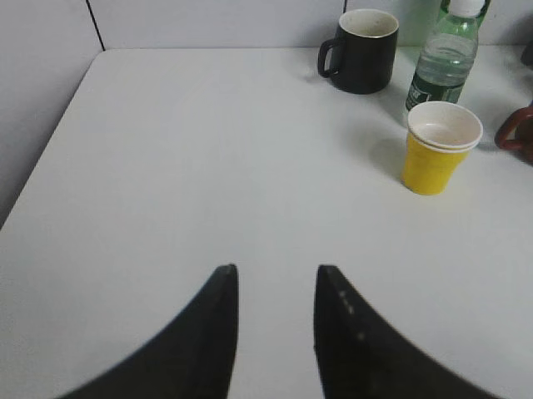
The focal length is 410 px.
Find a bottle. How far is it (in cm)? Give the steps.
Location: (446, 58)
Opposite edges: (424, 47), (472, 63)
Apparent size = √((472 − 424)² + (63 − 47)²) = 51 px
Actual size ≈ 5.5 cm
Depth = focal length × actual size / apparent size = 410 × 5.5 / 51 = 44.2 cm
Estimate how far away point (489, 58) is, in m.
0.64
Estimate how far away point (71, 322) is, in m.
0.36
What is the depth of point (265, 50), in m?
0.66
